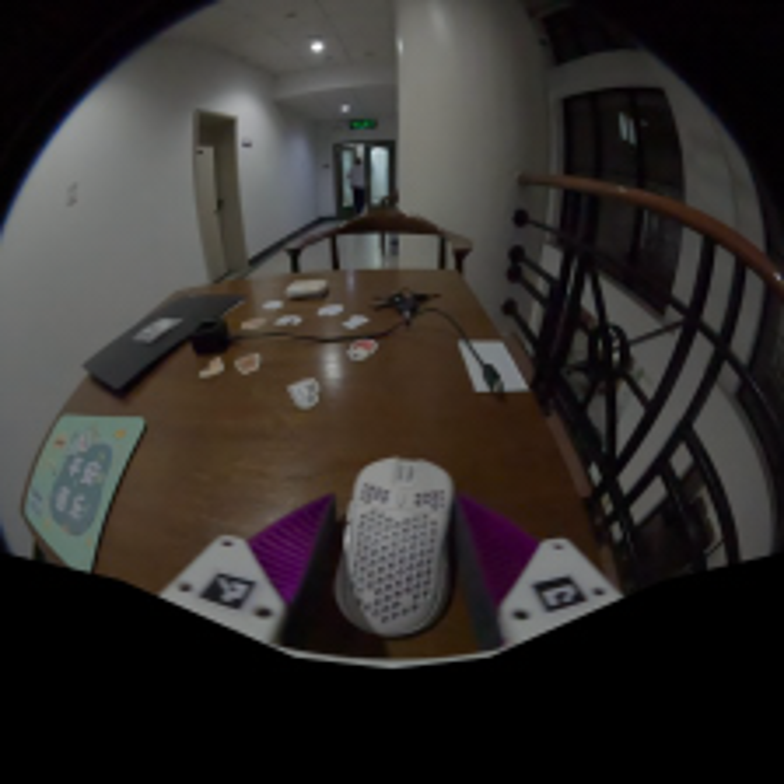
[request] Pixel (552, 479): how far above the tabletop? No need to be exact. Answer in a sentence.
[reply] Measured up from the tabletop, pixel (552, 479) is at 0 millimetres.
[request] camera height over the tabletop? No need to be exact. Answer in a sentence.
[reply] The camera is 190 millimetres above the tabletop.
